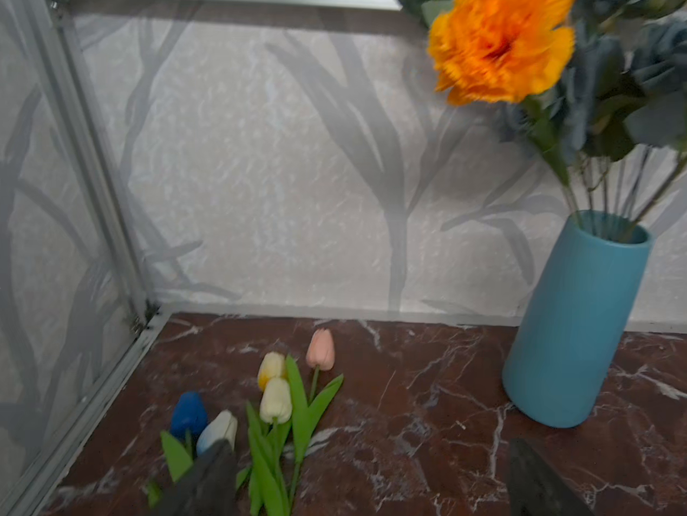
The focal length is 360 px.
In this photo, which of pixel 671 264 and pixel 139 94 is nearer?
pixel 139 94

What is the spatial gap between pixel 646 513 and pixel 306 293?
18.26 inches

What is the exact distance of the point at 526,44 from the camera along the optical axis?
173 millimetres

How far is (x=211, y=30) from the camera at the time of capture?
41.0 cm

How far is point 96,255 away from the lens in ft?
1.691

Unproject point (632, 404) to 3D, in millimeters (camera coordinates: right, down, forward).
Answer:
(354, 167, 422)

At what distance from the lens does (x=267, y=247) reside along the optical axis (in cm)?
54.8

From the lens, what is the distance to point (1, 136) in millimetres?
385

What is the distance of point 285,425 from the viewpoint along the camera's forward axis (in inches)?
15.56

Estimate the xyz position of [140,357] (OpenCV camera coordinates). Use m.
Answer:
(-0.262, 0.120, 0.498)

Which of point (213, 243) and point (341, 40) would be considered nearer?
point (341, 40)

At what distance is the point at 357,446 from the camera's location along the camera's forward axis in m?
0.391

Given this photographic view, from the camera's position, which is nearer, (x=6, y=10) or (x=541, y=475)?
(x=541, y=475)

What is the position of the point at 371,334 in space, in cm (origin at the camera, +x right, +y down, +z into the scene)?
(4.2, 10.1, 52.2)

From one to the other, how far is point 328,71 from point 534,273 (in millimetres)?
401

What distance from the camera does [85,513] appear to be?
0.347 meters

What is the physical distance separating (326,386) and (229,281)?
23.2 centimetres

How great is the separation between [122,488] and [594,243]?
482mm

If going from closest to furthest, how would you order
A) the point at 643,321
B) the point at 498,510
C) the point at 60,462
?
1. the point at 498,510
2. the point at 60,462
3. the point at 643,321

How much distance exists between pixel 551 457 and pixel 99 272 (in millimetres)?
599

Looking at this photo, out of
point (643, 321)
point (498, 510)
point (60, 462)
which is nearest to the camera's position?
point (498, 510)

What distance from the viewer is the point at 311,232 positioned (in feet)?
1.739

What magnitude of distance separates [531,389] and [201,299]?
0.487m
